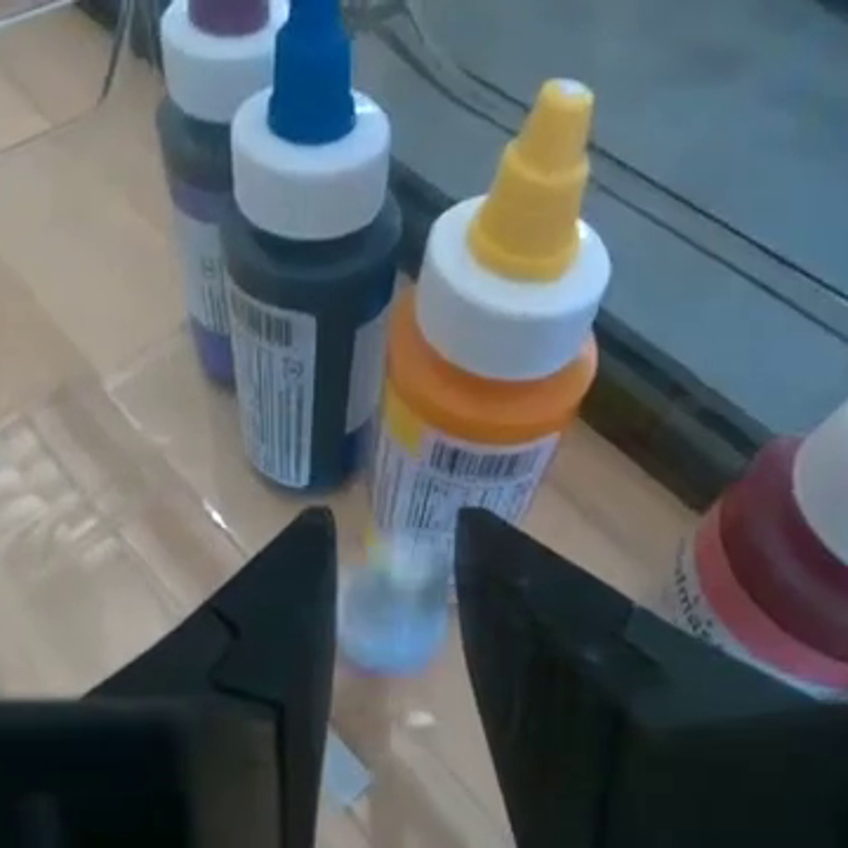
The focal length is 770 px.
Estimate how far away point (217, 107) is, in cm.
15.6
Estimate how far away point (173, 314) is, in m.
0.24
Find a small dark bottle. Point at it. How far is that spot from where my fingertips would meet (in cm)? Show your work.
Where the fingertips would meet: at (406, 558), depth ≈ 10.9 cm
Small dark bottle: at (312, 234), depth ≈ 13.6 cm
Forward = object depth - fingertip depth = 13.6 - 10.9 = 2.7 cm
Right of the fingertips ≈ -1.4 cm
Down from the fingertips ≈ -5.3 cm
Total distance = √(forward² + right² + down²) = √(2.7² + (-1.4)² + (-5.3)²) = 6.1 cm
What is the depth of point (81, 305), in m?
0.24
